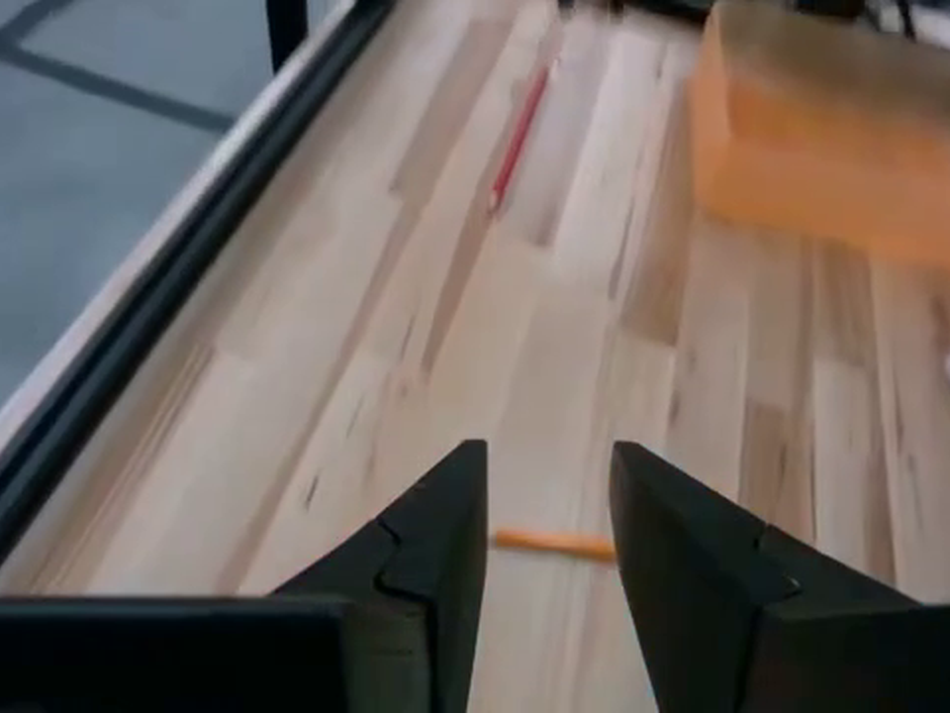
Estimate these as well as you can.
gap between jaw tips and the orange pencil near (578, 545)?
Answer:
21.7 centimetres
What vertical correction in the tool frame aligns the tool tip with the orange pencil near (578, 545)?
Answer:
13.6 centimetres down
